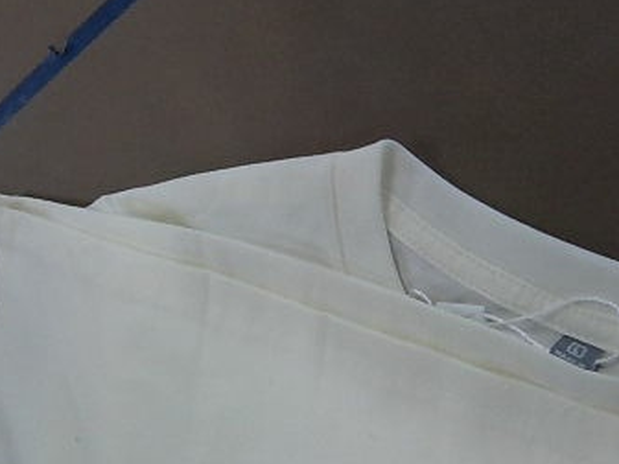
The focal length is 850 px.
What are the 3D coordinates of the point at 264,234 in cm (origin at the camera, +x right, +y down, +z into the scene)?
(-1.7, 0.1, 33.4)

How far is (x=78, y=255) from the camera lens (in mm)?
376

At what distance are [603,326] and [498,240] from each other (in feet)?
0.144

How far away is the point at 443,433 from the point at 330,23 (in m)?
0.155

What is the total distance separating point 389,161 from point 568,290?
7.6 cm

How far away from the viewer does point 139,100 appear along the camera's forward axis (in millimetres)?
362

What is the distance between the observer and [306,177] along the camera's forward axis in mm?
322

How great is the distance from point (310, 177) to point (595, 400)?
12.7 centimetres

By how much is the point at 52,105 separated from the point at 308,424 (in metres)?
0.182

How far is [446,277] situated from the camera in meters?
0.301

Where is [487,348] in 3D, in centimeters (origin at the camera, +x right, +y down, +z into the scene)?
(6.1, 4.0, 29.5)

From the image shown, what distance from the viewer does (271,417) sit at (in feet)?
1.106

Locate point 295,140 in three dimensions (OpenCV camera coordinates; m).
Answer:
(-0.005, -0.035, 0.326)

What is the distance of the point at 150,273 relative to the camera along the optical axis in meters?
0.360

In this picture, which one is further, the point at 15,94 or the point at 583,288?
the point at 15,94

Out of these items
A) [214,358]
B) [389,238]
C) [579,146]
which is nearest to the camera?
[579,146]

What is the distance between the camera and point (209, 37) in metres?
0.342

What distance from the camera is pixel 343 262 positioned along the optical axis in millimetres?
318

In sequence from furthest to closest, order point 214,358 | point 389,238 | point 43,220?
point 43,220 > point 214,358 > point 389,238

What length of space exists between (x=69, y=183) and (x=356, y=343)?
15.3cm

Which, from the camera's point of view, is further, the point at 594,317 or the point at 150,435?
the point at 150,435

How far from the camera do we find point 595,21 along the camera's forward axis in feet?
0.885

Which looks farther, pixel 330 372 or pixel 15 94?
pixel 15 94
